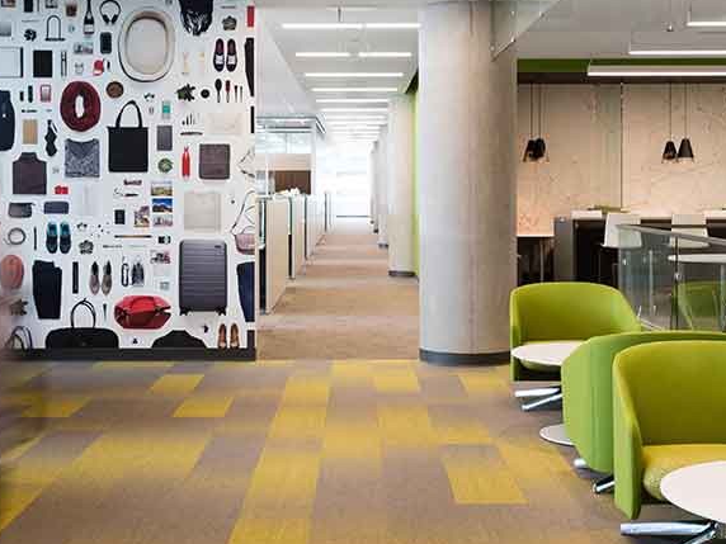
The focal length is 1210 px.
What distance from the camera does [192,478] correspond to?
5.88 m

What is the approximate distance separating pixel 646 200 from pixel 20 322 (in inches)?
451

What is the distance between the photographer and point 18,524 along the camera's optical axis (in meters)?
5.11

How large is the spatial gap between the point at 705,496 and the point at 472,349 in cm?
586

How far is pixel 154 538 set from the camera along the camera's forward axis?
4923 millimetres

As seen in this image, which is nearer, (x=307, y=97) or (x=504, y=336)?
(x=504, y=336)

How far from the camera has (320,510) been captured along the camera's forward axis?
17.5 ft

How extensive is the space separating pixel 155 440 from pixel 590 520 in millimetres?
2594

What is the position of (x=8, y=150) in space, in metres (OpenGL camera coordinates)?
(-2.78, 0.96, -9.41)

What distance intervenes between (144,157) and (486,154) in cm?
270

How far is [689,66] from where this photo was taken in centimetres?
1717

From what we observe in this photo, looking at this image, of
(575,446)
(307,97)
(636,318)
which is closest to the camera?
(575,446)

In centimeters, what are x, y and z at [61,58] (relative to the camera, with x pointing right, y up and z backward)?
(-236, 167, -934)

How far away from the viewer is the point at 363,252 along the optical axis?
24.6 m

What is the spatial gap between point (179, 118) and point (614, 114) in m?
10.2

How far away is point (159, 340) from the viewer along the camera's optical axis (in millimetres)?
9547

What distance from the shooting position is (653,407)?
4781mm

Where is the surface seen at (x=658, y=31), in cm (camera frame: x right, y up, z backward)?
(361, 295, -1462)

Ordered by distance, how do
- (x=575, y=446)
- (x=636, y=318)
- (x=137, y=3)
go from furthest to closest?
(x=137, y=3) > (x=636, y=318) > (x=575, y=446)

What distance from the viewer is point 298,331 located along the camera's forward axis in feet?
37.6

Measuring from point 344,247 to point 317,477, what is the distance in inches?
814

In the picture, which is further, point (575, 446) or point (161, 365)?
point (161, 365)

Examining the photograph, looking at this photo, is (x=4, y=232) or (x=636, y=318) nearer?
(x=636, y=318)
